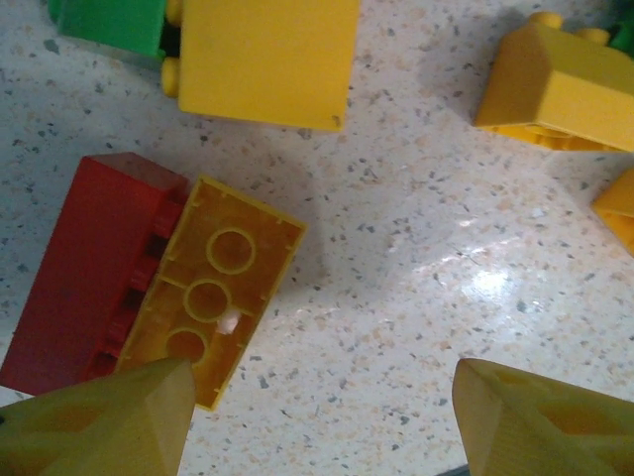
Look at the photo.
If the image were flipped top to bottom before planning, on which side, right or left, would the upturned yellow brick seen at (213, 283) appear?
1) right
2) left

2)

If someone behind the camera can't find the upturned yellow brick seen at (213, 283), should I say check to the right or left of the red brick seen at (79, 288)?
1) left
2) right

2)

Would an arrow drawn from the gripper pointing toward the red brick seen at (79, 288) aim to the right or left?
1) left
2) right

1)

